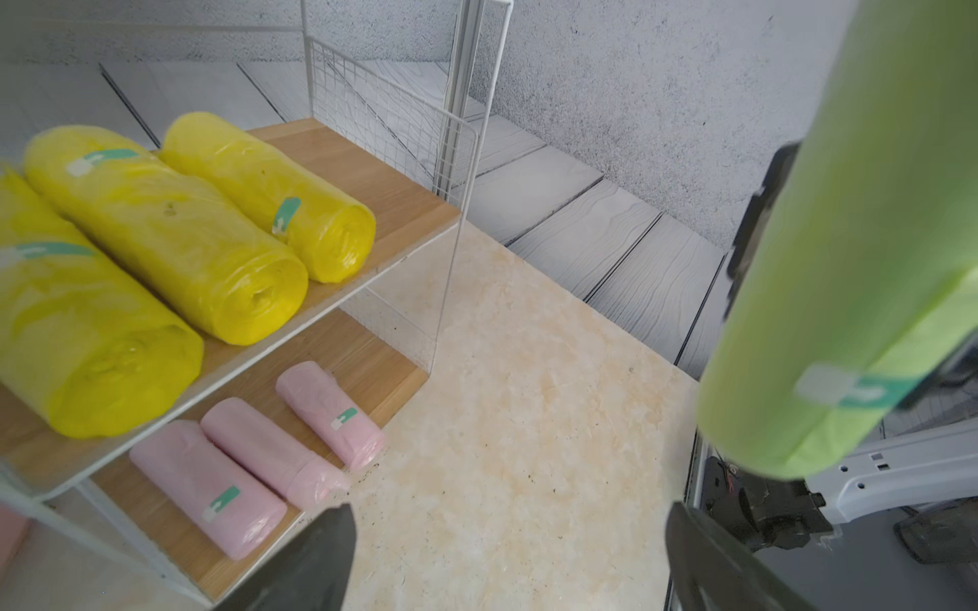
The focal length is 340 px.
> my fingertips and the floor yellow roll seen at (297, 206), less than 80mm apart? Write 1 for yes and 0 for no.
0
